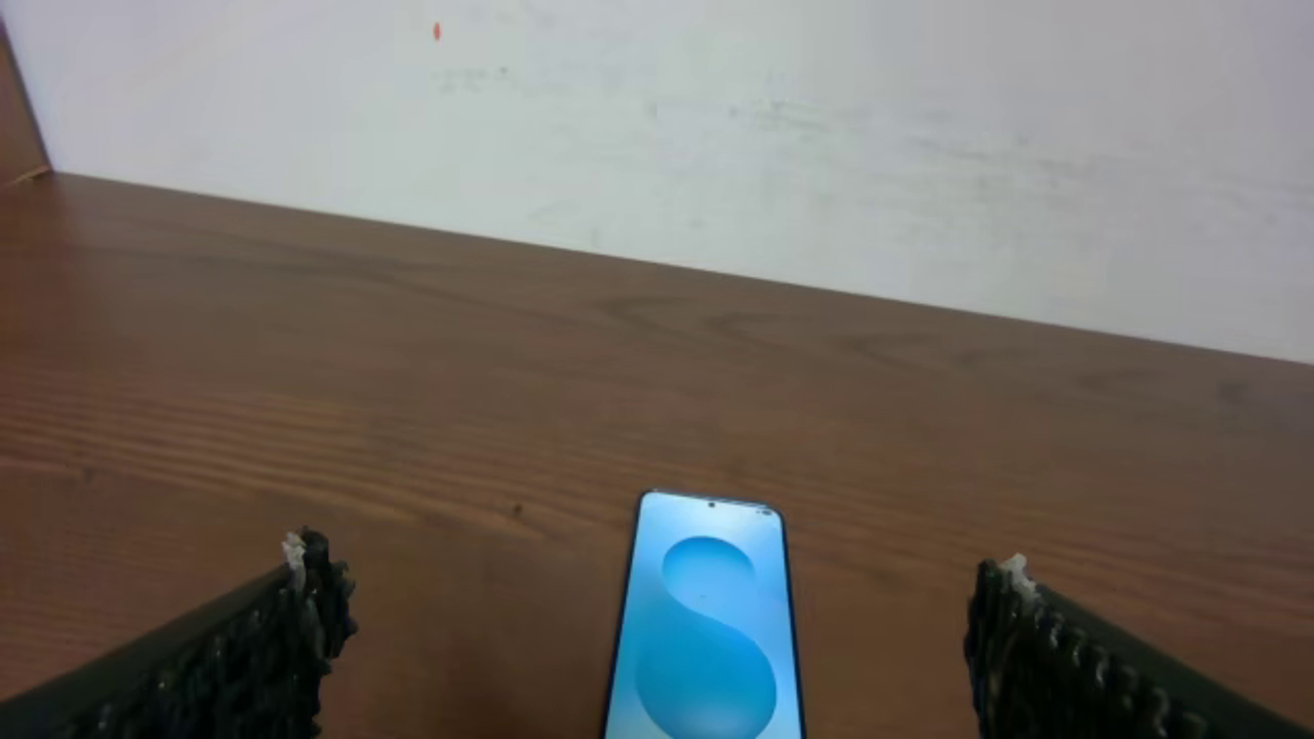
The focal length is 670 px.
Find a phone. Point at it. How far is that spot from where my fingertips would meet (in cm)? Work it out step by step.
Where the fingertips would meet: pixel (655, 606), depth ≈ 9.5 cm
Phone: pixel (705, 657), depth ≈ 26.6 cm
Forward = object depth - fingertip depth = 26.6 - 9.5 = 17.1 cm
Right of the fingertips ≈ 1.8 cm
Down from the fingertips ≈ 8.1 cm
Total distance = √(forward² + right² + down²) = √(17.1² + 1.8² + 8.1²) = 19.0 cm
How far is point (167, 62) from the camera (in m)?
0.540
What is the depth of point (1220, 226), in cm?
57.5
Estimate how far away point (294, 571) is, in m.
0.088
